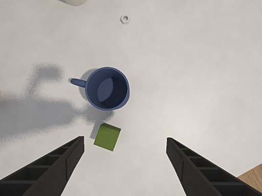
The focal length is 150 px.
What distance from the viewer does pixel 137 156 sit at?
30.0cm

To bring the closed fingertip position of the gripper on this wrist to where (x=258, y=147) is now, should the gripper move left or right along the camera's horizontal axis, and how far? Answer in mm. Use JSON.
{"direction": "right", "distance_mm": 264}

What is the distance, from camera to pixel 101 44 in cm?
31.3

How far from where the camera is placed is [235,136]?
30.1cm

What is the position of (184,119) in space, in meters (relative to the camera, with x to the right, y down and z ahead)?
(0.109, 0.043, 0.303)

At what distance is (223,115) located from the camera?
304 millimetres

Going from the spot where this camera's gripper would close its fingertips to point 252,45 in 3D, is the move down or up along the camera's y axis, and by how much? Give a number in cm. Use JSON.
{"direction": "up", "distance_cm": 15.2}

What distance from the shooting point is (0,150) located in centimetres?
30.1

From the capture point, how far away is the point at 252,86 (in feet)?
1.01

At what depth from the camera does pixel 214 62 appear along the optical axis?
1.017 ft

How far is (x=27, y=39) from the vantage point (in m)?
0.31

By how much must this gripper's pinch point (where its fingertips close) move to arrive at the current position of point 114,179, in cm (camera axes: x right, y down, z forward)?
(-2.8, 12.2, 16.2)

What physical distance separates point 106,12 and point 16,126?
0.30 meters

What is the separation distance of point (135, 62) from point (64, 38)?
0.16m

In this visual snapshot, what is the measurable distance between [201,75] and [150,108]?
0.13 meters

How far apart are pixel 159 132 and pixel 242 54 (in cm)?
23.8

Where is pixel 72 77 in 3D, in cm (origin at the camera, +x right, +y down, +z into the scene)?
(-12.2, -4.3, 30.9)

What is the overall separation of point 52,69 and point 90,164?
212mm

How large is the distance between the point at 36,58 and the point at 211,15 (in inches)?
15.05

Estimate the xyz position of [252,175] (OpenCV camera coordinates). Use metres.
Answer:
(0.734, 0.469, 0.893)

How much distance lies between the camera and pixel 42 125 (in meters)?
0.30

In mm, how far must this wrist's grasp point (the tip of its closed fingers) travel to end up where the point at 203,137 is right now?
229
